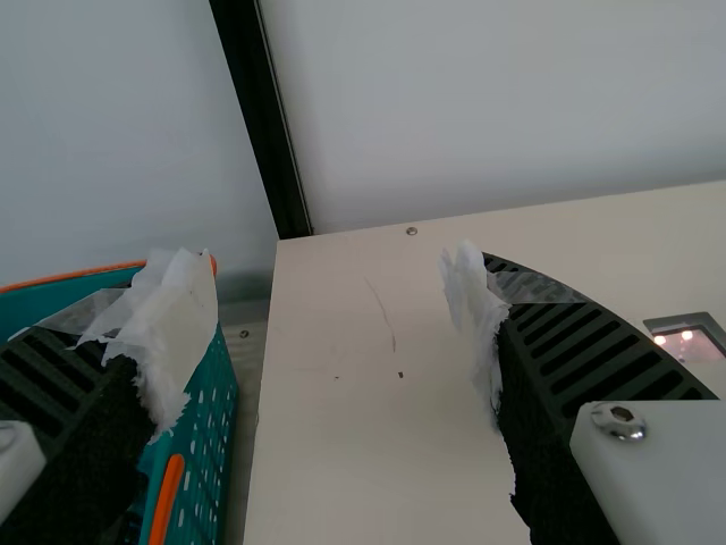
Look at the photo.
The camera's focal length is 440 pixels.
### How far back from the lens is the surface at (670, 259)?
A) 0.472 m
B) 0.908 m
A)

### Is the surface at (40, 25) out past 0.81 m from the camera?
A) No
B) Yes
A)

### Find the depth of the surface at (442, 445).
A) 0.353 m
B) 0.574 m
A)

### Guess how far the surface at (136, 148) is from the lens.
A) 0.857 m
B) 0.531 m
B)

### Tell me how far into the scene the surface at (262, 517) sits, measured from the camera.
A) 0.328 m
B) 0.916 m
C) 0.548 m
A)

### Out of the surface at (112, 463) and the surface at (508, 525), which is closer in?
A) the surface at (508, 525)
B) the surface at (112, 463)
B)

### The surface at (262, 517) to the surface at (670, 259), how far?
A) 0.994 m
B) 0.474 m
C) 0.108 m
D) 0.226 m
B)

